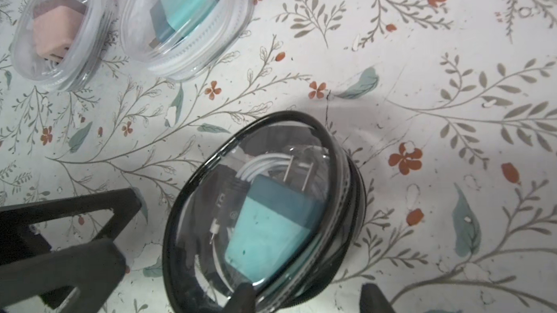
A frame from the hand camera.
Q: If a vertical line swept across the image from right to left, which would it hit last: the teal adapter located at (185, 4) or the pale pink adapter located at (55, 27)? Format: JSON
A: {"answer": "the pale pink adapter"}
Q: Which has fewer pixel columns between it and the image's left edge: the teal adapter located at (185, 4) or the pale pink adapter located at (55, 27)? Format: JSON
A: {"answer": "the pale pink adapter"}
